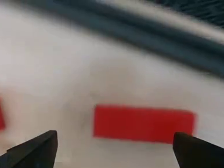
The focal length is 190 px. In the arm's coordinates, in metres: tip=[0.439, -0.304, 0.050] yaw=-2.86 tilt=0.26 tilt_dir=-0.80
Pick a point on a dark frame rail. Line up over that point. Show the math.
Dark frame rail: at (175, 43)
Where the gripper would land: (119, 122)
Offset right in the picture ≈ 0.039 m
Offset up in the picture ≈ 0.059 m
Picture right, in the arm's axes = (cos(yaw), sin(yaw)) = (cos(-2.86), sin(-2.86)) = (-0.961, -0.278)
Picture up, in the arm's axes = (-sin(yaw), cos(yaw)) = (0.278, -0.961)
Move = offset right * picture right + offset up * picture up = 0.039 * (-0.961, -0.278) + 0.059 * (0.278, -0.961) = (-0.021, -0.068) m
Target = tip + move = (0.439, -0.304) + (-0.021, -0.068) = (0.418, -0.372) m
Length of the move = sqrt((-0.021)^2 + (-0.068)^2) = 0.071 m
Already lined up (within 0.02 m)? 0.071 >= 0.02, so no
